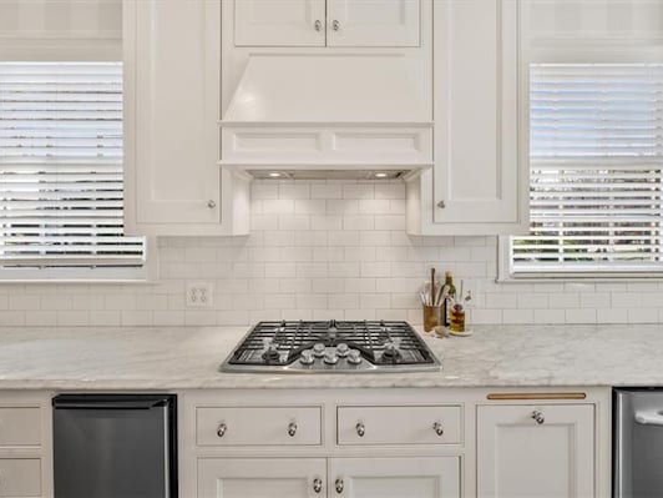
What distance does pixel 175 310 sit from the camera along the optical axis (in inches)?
88.1

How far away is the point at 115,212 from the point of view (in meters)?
2.23

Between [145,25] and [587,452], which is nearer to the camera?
[587,452]

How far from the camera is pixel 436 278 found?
2236mm

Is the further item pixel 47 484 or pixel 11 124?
pixel 11 124

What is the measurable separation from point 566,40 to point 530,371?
1.57 metres

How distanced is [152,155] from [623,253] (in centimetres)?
218

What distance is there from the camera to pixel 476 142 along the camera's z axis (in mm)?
1868

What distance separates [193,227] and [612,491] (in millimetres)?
1742

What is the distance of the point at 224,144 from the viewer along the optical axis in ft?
5.37

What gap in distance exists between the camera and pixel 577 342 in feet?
6.29

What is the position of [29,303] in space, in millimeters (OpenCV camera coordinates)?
(-1416, 257, 2221)

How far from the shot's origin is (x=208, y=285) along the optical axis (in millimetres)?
2237

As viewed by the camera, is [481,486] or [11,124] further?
[11,124]

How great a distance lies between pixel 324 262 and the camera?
7.33ft

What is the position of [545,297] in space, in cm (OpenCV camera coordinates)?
(102, 23, 224)

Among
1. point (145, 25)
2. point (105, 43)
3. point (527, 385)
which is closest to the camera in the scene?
point (527, 385)

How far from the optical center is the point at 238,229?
77.1 inches

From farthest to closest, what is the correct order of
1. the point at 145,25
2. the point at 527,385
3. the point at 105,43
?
1. the point at 105,43
2. the point at 145,25
3. the point at 527,385

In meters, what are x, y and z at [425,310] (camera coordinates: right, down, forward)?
(0.42, 0.27, 2.10)

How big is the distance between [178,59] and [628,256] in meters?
2.21

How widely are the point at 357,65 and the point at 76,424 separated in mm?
1559

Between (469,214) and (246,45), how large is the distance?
1.10 m
